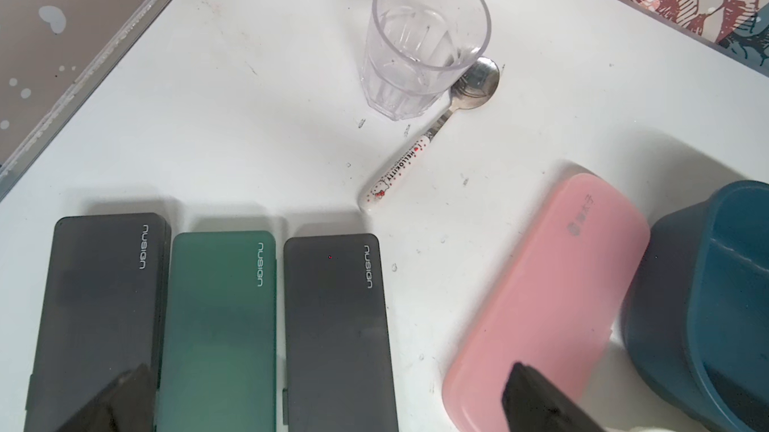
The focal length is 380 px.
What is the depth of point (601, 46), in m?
0.39
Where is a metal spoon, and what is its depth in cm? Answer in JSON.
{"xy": [474, 88], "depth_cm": 33.0}
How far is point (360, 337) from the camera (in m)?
0.25
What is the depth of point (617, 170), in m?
0.34
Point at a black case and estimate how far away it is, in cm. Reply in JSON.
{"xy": [342, 403], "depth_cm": 23.9}
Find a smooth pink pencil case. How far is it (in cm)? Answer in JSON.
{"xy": [550, 311], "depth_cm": 28.1}
